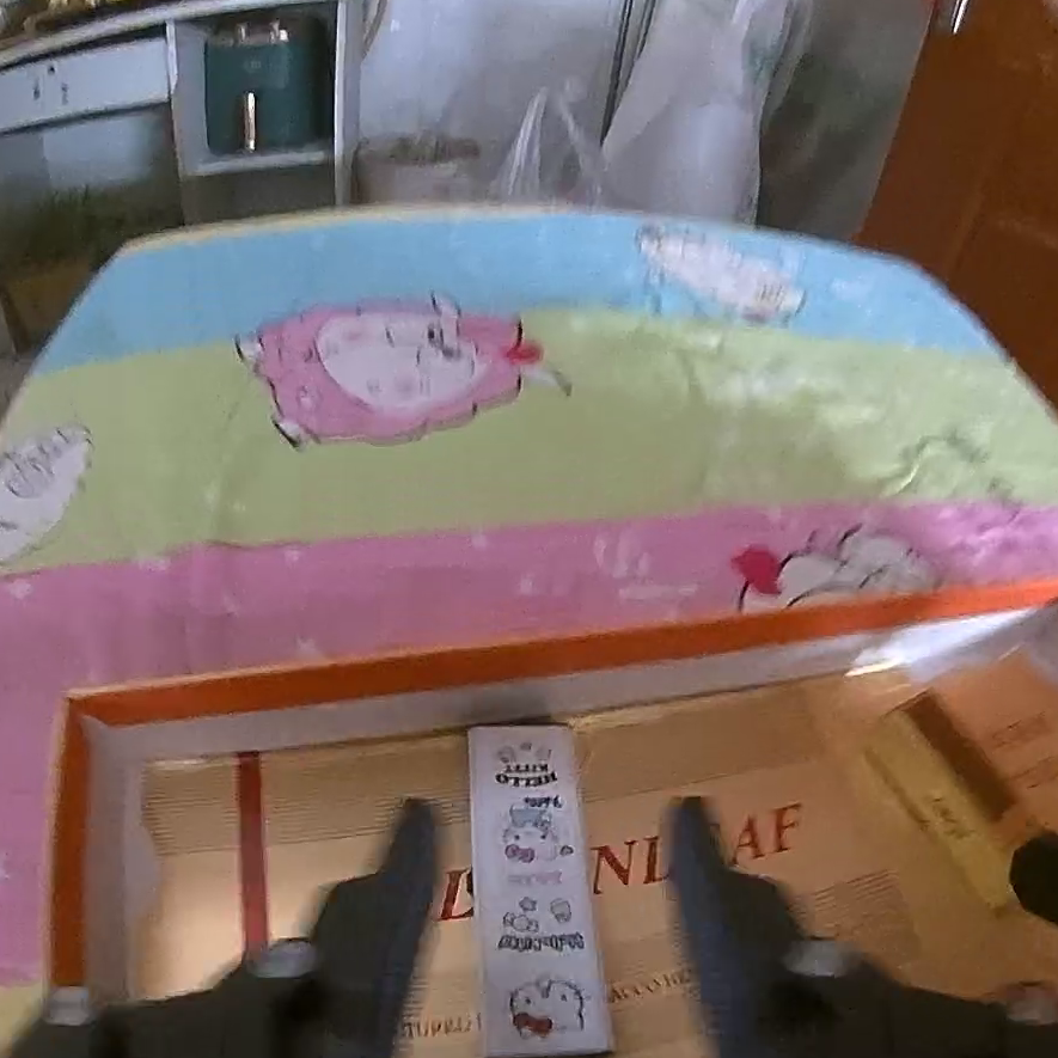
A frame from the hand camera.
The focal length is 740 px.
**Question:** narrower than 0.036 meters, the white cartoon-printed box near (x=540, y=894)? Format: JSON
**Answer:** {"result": true}

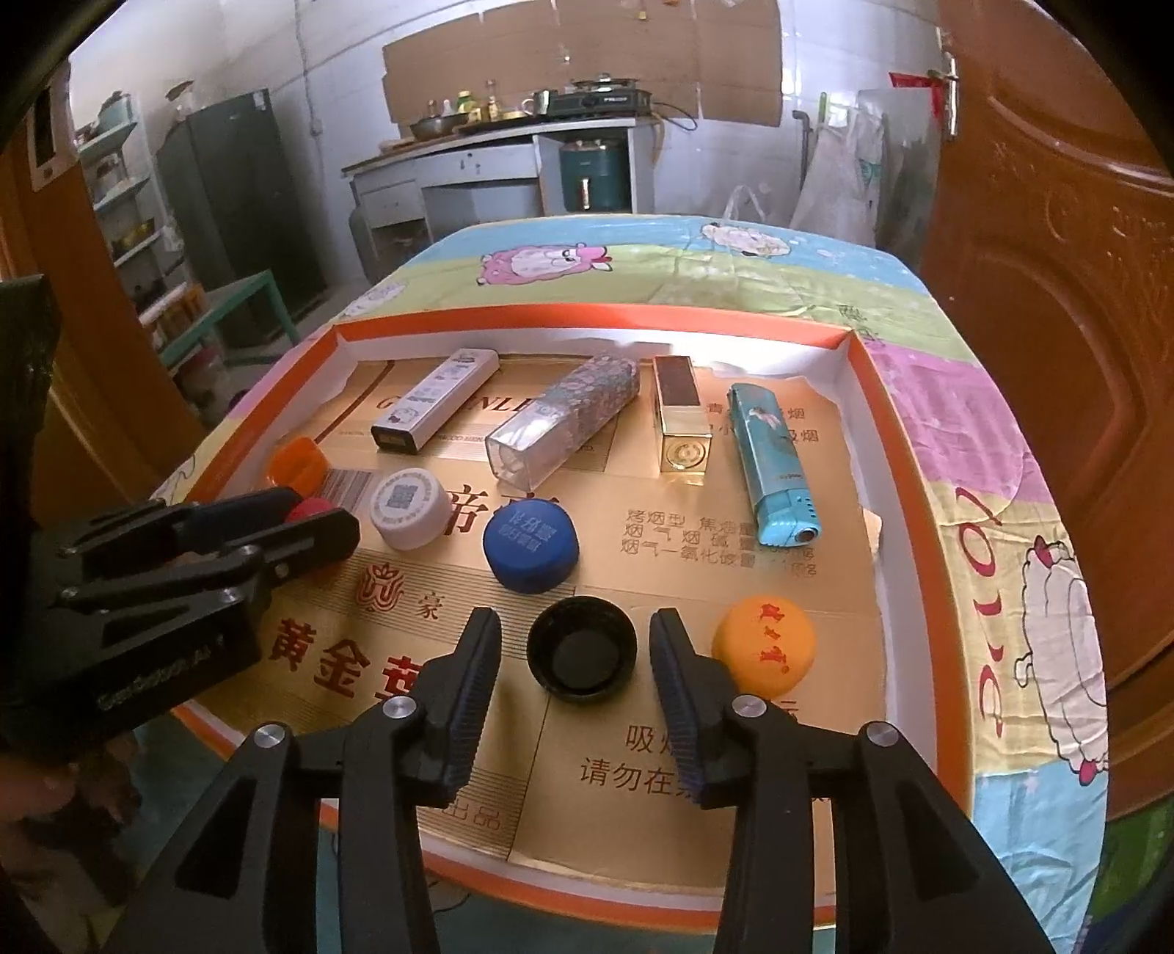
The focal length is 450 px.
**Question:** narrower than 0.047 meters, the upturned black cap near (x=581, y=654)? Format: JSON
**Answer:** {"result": true}

